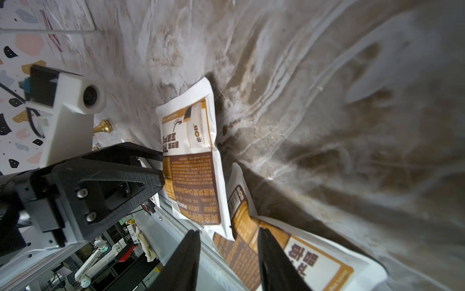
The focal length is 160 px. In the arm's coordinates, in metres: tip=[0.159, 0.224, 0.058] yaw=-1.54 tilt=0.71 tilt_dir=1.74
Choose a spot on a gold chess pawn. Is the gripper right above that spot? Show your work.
Gold chess pawn: at (104, 127)
Spot straight below the gripper: (269, 190)
Gap right in the picture ≈ -0.373 m
Gap up in the picture ≈ -0.064 m, ignoring height (the point only appears above the landing spot because of the viewpoint)
Picture right, in the arm's axes = (cos(yaw), sin(yaw)) = (cos(-1.54), sin(-1.54)) = (0.031, -1.000)
Picture up, in the arm's axes = (-sin(yaw), cos(yaw)) = (1.000, 0.031)
Move = gap right × picture right + gap up × picture up = -0.373 × (0.031, -1.000) + (-0.064) × (1.000, 0.031) = (-0.076, 0.371) m
New position = tip + move = (0.159, 0.224) + (-0.076, 0.371) = (0.083, 0.595) m
Distance to move = √((-0.076)² + 0.371²) = 0.379 m
Lined up (within 0.02 m)? 0.379 ≥ 0.02, so no
